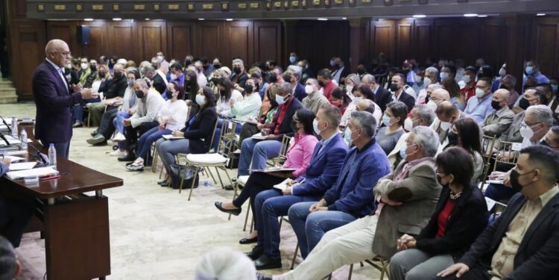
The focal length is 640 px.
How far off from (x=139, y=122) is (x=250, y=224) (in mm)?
3439

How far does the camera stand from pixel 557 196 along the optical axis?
11.7 feet

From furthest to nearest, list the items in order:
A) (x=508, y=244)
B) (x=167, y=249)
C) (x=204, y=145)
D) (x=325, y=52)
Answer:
(x=325, y=52) > (x=204, y=145) > (x=167, y=249) > (x=508, y=244)

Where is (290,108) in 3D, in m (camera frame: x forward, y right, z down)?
(7.93, 0.13, -0.39)

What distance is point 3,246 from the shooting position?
2533 mm

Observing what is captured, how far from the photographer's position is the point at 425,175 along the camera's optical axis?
437 cm

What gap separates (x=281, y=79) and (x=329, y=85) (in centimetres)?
83

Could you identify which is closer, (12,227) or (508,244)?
(508,244)

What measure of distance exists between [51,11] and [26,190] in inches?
575

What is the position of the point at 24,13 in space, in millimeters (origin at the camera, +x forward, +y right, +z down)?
(18375, -7311, -3608)

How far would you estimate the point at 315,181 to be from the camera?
5.41m

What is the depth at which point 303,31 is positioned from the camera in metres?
19.3

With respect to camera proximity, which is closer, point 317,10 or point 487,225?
point 487,225

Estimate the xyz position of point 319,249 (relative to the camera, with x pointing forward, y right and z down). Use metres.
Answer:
(4.61, 0.29, 0.78)

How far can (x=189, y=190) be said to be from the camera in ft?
27.1

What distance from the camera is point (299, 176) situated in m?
5.88

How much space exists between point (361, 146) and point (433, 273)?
1.39 m

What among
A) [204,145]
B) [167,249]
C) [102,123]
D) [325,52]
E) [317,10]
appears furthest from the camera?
[325,52]

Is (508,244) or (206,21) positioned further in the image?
(206,21)

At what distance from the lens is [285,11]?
15.3m

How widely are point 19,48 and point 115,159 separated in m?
10.1

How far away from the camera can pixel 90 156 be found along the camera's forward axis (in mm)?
10469

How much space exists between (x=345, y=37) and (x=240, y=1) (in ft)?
13.9
